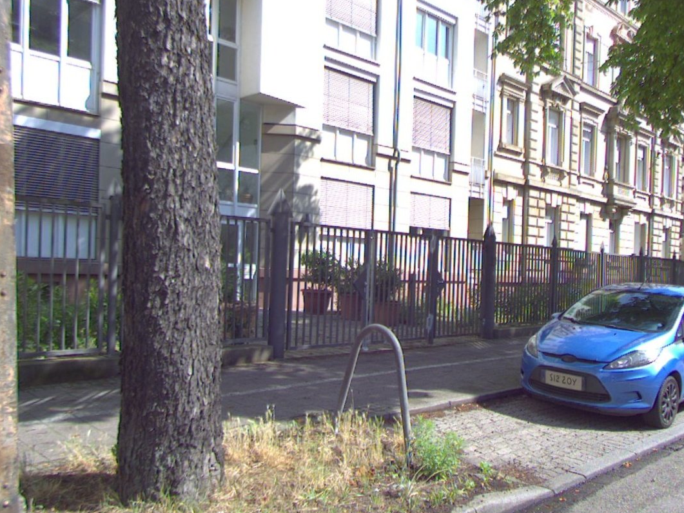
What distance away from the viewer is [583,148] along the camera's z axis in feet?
91.7

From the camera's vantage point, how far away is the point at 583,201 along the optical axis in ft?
91.9

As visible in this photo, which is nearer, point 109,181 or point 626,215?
point 109,181

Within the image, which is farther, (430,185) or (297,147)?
(430,185)

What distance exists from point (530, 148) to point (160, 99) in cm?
2303

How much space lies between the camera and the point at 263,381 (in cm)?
750

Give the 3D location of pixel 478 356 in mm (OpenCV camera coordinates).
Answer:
(2206, 1568, 10285)

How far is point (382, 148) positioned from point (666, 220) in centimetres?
2202

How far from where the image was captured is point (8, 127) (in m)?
2.84

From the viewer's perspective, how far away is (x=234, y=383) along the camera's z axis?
24.1ft

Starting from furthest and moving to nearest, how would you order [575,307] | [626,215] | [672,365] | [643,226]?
[643,226] → [626,215] → [575,307] → [672,365]

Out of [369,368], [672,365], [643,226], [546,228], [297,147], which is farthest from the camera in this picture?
[643,226]

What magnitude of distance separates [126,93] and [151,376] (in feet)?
15.5

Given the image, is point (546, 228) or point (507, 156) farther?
point (546, 228)

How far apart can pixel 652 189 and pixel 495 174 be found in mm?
14496

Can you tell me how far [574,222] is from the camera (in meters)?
27.1

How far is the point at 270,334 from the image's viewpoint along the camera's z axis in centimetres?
925

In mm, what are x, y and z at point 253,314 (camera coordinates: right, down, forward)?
(-1547, 975, 11126)

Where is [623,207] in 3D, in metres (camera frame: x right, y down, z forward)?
(13.54, -2.29, 30.70)

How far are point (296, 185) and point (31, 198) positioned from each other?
33.9 ft

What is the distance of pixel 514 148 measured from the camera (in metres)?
24.2

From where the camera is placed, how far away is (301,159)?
56.1ft

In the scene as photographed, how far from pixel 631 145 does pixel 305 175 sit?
2046 cm
